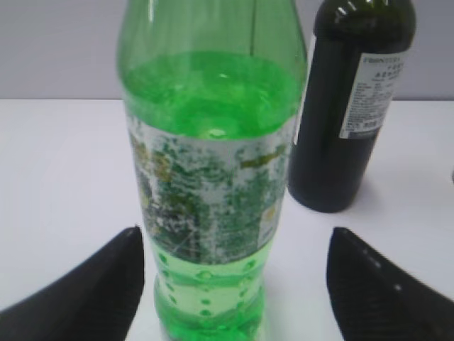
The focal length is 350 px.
**Question:** Gripper needs to go left or right to reach the wine bottle at (x=362, y=40)?
**Answer:** right

**Question:** I want to know how far the wine bottle at (x=362, y=40) is from the camera.
**Answer:** 19.7 centimeters

